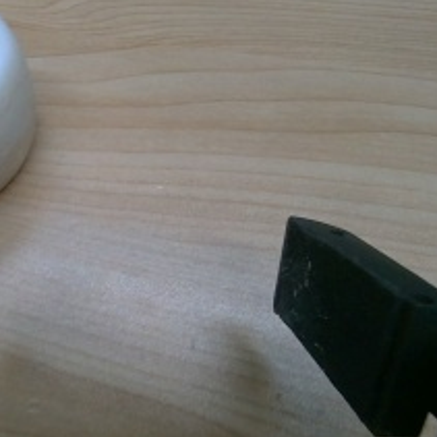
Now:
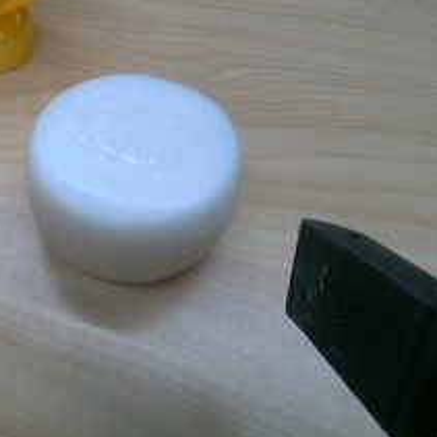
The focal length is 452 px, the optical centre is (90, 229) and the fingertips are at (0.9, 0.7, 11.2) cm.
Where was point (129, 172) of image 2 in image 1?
out of view
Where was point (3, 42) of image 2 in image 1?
out of view
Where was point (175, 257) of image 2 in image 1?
out of view
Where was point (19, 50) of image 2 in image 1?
out of view
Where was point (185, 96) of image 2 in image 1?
out of view
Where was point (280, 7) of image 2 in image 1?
out of view
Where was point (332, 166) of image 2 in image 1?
[160, 83]
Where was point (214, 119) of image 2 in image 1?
out of view
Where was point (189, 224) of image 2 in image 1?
out of view
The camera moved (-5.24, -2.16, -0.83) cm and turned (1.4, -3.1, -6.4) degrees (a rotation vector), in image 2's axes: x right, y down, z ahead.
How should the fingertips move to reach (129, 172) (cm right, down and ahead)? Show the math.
In image 1: out of view, so can't triangulate
Depth by eye ≈ 12.5 cm
Right of the camera = (x - centre x) × depth / focal length = (129 - 90) × 12.5 / 452 = 1.1 cm
Down from the camera = (y - centre y) × depth / focal length = (172 - 229) × 12.5 / 452 = -1.6 cm
From the fingertips = (right, down, depth) - fingertips = (1.1, -1.6, 12.5) - (0.9, 0.7, 11.2) = (0.2, -2.3, 1.3) cm
Between the fingers? no
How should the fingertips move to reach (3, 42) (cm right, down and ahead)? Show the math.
In image 1: out of view, so can't triangulate
Depth by eye ≈ 19.6 cm
Right of the camera = (x - centre x) × depth / focal length = (3 - 90) × 19.6 / 452 = -3.8 cm
Down from the camera = (y - centre y) × depth / focal length = (42 - 229) × 19.6 / 452 = -8.1 cm
From the fingertips = (right, down, depth) - fingertips = (-3.8, -8.1, 19.6) - (0.9, 0.7, 11.2) = (-4.7, -8.8, 8.4) cm
Between the fingers? no
